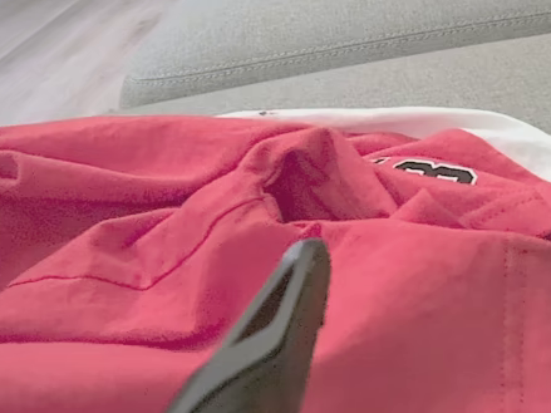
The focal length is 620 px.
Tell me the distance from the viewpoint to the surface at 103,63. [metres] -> Approximately 1.868m
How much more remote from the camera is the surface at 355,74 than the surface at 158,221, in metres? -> Approximately 0.174m
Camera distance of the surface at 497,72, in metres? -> Approximately 0.359m
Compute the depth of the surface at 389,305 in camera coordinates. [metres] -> Approximately 0.162m
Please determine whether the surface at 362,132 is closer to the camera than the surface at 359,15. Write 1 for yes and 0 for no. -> 1
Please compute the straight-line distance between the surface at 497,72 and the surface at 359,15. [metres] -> Approximately 0.251m
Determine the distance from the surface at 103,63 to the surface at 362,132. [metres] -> Approximately 1.710m
